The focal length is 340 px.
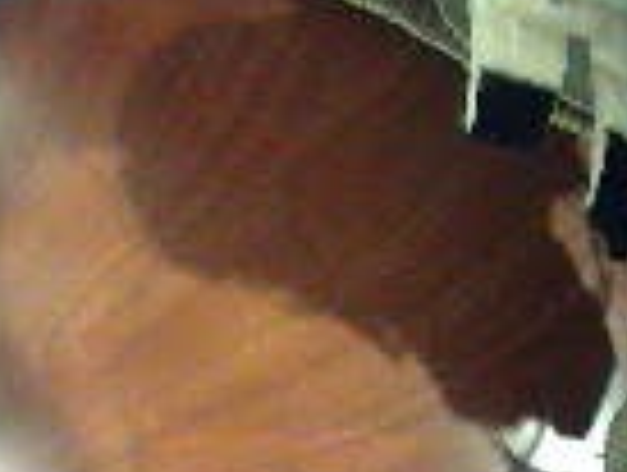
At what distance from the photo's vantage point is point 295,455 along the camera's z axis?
131 mm

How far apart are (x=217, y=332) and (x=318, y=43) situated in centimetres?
12.6

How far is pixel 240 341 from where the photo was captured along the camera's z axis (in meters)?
0.137

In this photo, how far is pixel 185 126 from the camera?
0.146 metres

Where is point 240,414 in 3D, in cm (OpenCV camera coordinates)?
(-2.6, 7.6, 13.5)

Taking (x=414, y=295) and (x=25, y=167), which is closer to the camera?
(x=414, y=295)

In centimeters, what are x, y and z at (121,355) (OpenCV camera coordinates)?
(-9.1, 5.9, 14.4)

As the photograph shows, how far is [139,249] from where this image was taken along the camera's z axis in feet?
0.478

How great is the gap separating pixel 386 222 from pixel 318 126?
4.3 centimetres

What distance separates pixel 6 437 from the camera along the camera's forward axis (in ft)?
0.499

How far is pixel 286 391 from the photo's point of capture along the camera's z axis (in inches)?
5.25

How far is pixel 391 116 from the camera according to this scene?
5.35 inches

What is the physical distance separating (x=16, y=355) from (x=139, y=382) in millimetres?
108

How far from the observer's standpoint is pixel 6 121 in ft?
0.540

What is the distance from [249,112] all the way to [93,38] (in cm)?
10.9

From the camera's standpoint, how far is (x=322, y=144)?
0.139 metres

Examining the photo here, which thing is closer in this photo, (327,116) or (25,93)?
(327,116)

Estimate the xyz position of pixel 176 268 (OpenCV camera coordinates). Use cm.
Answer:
(-5.8, 1.3, 14.3)

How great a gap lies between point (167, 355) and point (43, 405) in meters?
0.110

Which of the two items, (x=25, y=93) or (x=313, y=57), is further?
(x=25, y=93)

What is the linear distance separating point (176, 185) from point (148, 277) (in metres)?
0.044
